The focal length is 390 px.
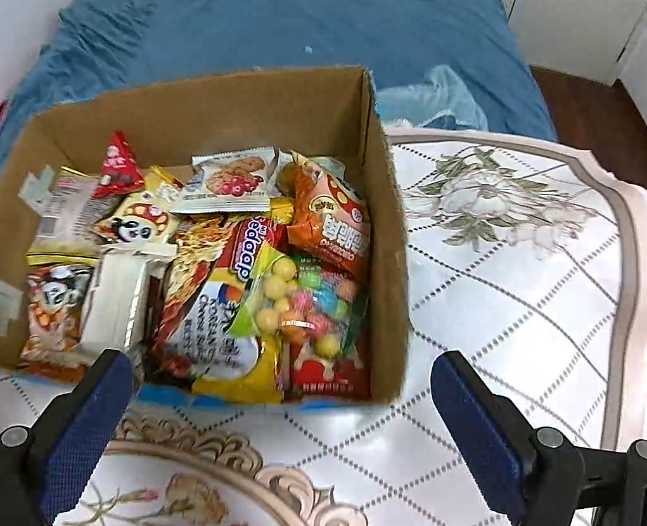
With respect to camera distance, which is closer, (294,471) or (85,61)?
(294,471)

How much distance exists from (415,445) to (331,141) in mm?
268

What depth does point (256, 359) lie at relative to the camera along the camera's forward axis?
26.4 centimetres

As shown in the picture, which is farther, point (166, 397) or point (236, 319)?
point (236, 319)

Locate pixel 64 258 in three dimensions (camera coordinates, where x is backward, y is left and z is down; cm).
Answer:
(-30.4, 23.6, -0.1)

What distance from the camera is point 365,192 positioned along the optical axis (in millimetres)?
329

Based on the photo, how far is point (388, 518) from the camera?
0.249 meters

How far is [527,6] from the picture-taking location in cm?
127.3

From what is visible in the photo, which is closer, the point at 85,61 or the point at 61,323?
the point at 61,323

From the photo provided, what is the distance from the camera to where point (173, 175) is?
1.207 ft

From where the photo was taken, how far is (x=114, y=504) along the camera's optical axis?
24.8 centimetres

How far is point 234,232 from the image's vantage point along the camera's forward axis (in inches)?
11.88

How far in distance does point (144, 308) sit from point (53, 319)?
0.095m

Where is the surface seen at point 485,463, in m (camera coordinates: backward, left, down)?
(-0.082, -0.041, 0.049)

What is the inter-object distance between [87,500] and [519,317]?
0.375 m

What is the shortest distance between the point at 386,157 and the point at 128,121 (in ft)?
0.787

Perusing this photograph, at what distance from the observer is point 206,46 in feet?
2.968
